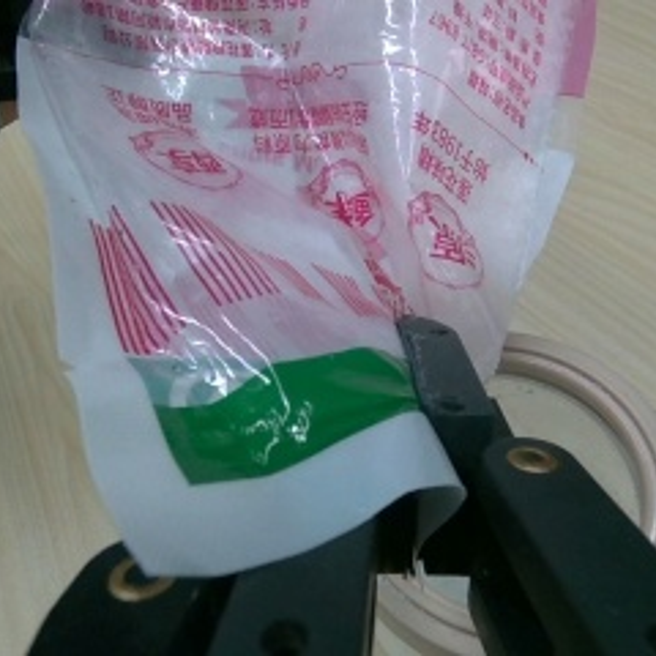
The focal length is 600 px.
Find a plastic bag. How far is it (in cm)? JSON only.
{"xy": [258, 452], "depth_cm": 7.1}
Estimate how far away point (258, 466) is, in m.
0.069
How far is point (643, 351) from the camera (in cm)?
25.6
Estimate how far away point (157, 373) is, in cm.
7.9
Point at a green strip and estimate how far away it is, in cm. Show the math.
Pixel: (312, 400)
Endpoints: (164, 432), (413, 398)
Span in the image = sqrt((413 - 164)**2 + (432 - 398)**2) = 251 px
True span ~ 3.3 cm
Depth = focal length * true span / span in the image = 600 * 3.3 / 251 = 7.9 cm
